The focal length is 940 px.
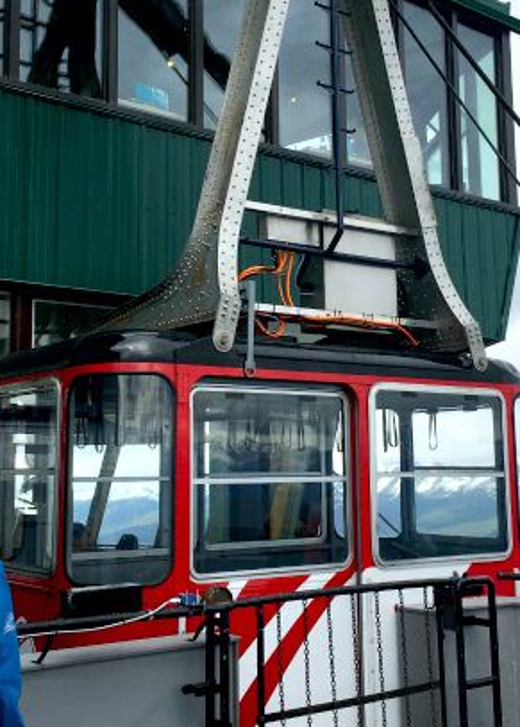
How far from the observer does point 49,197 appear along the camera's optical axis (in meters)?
9.02

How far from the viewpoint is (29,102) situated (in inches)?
350

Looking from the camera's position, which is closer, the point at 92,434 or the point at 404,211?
the point at 92,434

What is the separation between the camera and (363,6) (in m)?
7.20

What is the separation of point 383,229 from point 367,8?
1.76 meters

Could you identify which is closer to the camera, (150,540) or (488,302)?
(150,540)

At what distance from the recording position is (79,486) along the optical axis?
5.08 m

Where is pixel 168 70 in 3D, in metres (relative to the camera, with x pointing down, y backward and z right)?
(-3.18, -10.07, -0.99)

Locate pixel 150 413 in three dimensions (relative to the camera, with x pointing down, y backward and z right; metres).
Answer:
(0.28, -5.19, -0.60)

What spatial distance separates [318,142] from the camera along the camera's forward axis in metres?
11.5

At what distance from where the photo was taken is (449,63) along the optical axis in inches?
508

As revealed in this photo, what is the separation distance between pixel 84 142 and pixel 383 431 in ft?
15.8

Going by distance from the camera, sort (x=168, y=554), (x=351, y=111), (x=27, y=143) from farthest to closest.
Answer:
(x=351, y=111) → (x=27, y=143) → (x=168, y=554)

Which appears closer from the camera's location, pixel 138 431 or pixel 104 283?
pixel 138 431

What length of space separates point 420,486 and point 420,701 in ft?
4.46

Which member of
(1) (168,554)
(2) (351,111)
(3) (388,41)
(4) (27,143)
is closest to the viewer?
(1) (168,554)

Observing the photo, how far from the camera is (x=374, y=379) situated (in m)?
6.13

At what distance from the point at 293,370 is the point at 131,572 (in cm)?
154

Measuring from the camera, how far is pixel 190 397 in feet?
17.4

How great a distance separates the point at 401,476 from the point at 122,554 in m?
2.03

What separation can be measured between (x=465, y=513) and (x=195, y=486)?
225cm

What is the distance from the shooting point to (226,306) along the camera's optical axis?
5562 millimetres

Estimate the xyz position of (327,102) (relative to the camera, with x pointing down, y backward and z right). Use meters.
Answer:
(-3.30, -11.84, 0.86)
